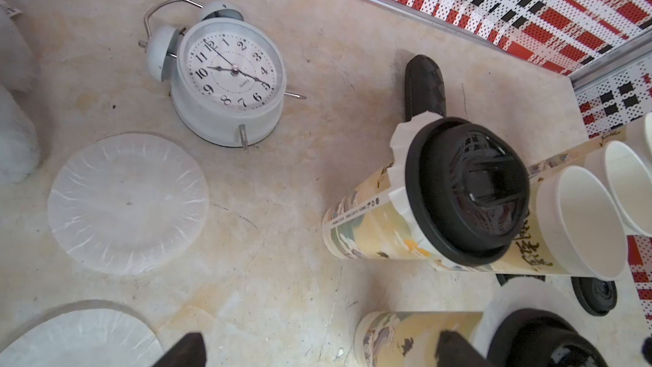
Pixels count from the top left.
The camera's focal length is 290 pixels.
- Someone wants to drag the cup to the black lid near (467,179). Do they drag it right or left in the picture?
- Left
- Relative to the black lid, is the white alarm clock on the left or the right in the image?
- Left
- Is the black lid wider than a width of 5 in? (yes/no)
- No
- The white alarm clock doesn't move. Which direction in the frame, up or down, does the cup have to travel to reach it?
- Up
